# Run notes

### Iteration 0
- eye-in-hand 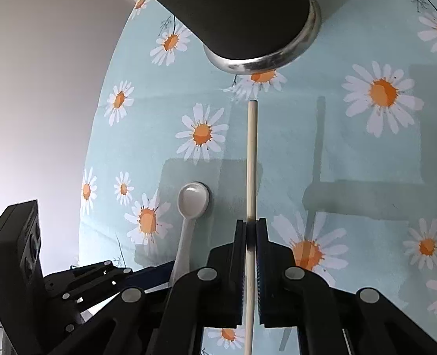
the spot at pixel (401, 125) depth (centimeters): 13
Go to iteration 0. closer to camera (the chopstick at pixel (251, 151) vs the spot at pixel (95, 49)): chopstick at pixel (251, 151)

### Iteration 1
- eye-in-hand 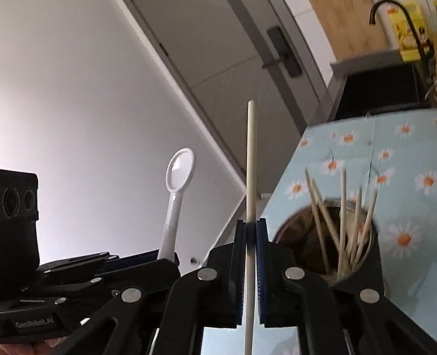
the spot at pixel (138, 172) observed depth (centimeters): 145
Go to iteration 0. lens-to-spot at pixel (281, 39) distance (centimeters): 16
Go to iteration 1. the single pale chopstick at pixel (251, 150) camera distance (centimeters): 12
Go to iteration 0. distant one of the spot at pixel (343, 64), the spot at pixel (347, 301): spot at pixel (343, 64)
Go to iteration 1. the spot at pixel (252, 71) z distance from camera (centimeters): 123
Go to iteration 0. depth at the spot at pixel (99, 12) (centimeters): 114
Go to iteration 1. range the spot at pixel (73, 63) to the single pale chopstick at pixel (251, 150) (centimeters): 150
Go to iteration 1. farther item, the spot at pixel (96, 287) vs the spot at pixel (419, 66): spot at pixel (419, 66)
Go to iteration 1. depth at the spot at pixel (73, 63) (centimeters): 113
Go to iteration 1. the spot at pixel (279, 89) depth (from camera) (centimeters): 122
